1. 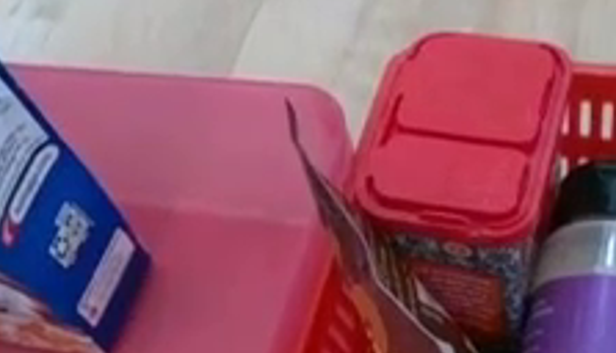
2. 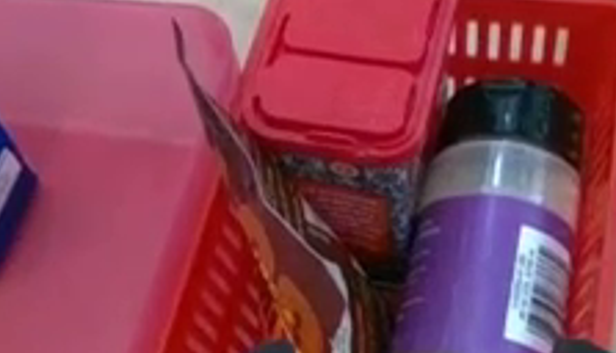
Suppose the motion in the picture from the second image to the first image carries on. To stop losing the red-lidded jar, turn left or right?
Right.
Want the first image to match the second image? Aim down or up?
Down.
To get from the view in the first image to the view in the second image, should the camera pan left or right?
Right.
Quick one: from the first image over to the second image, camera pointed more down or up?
Down.
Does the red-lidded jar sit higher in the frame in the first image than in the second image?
No.
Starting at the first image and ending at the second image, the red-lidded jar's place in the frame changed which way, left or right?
Left.
